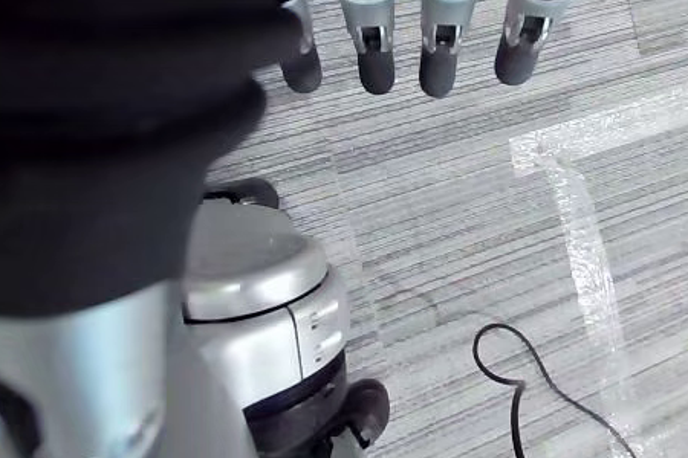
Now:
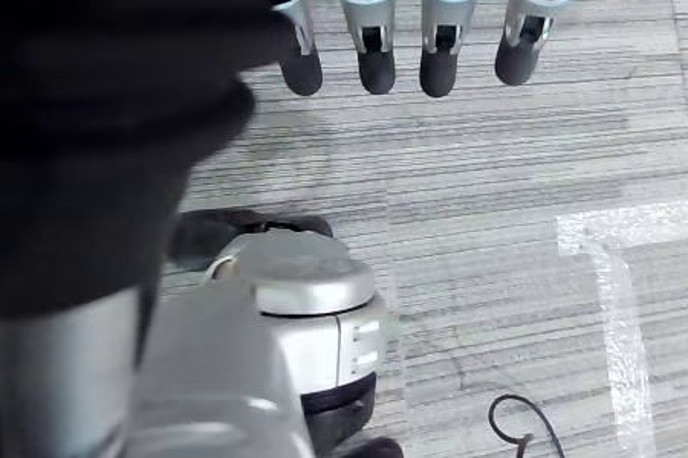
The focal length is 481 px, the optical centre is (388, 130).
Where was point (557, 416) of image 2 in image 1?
[530, 327]
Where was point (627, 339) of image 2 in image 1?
[589, 246]
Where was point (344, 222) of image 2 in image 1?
[288, 179]
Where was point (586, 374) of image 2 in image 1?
[553, 285]
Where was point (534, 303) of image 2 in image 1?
[495, 227]
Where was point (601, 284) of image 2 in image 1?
[559, 198]
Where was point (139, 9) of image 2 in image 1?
on the gripper
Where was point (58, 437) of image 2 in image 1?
on the gripper
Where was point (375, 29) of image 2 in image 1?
on the gripper
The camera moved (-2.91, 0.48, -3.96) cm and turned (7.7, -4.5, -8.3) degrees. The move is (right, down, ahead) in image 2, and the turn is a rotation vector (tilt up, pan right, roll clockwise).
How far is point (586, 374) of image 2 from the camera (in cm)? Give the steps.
Match in image 1: (553, 285)
Lens distortion: small
With the camera's turn undone = (553, 285) rotated by (-7.7, 4.5, 8.3) degrees = (576, 394)
Shift in y = 394 − 374 = 20 px
Pixels from centre = 394 − 130 = 264 px
Depth = (focal length × move down − pixels from centre × move ahead) / shift = (481 × 0.48 − 264 × (-3.96)) / 20 = (230.88 − (-1045.44)) / 20 = 1276.32 / 20 = 63.8 cm
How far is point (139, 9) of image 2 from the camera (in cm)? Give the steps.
Match in image 1: it moves with the camera, so can't triangulate
Depth by eye ≈ 5.5 cm
